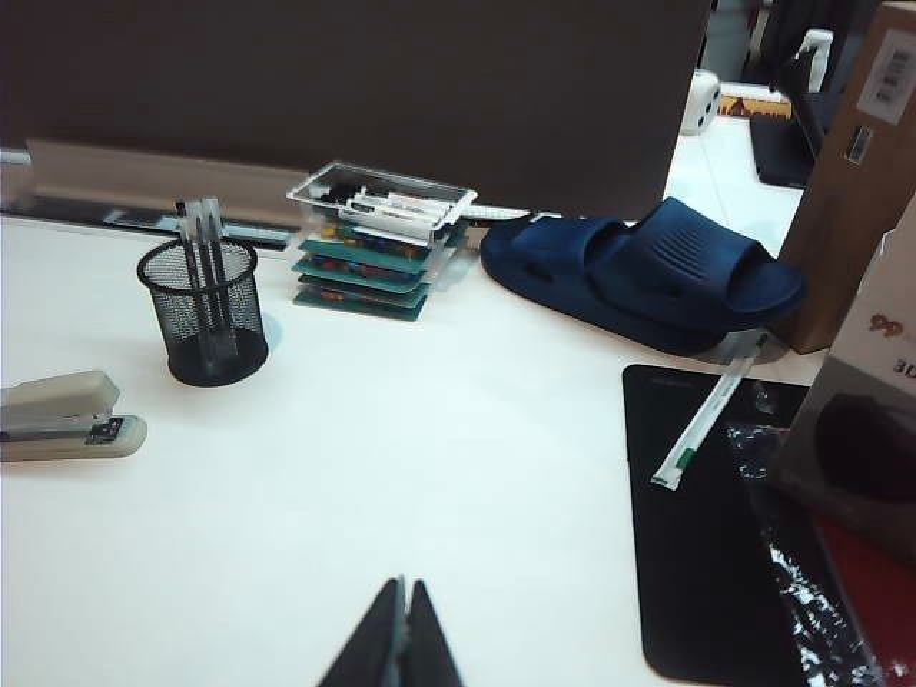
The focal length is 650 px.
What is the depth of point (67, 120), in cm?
83.4
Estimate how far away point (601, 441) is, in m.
0.523
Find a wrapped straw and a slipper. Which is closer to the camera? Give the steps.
Wrapped straw: pixel (702, 424), depth ≈ 53.0 cm
Slipper: pixel (644, 276), depth ≈ 59.7 cm
Compare the depths: 53.0 < 59.7
Closer: wrapped straw
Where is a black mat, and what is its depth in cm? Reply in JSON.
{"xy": [716, 531], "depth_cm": 45.1}
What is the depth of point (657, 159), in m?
0.739
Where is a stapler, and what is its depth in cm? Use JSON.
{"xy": [65, 415], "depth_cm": 46.5}
